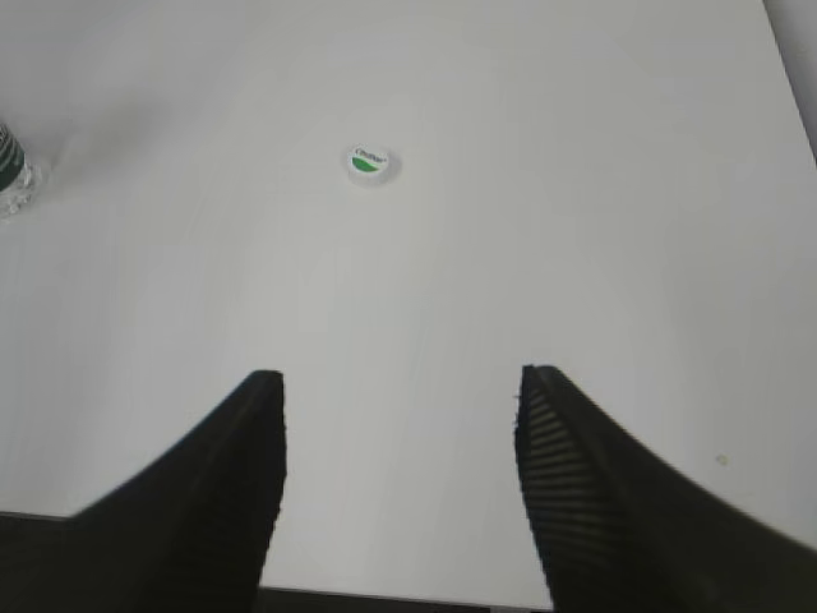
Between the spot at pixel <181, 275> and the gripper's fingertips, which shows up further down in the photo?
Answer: The gripper's fingertips
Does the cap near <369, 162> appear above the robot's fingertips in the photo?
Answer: Yes
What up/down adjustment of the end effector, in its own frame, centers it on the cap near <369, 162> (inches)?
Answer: 1.4 inches down
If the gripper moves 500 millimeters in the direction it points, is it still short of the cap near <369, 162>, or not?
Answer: No
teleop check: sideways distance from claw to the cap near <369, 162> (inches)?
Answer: 0.8 inches to the left
